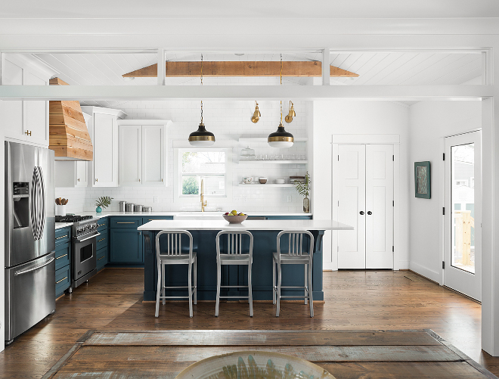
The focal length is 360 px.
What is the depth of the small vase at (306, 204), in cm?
637.5
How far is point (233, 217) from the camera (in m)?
4.438
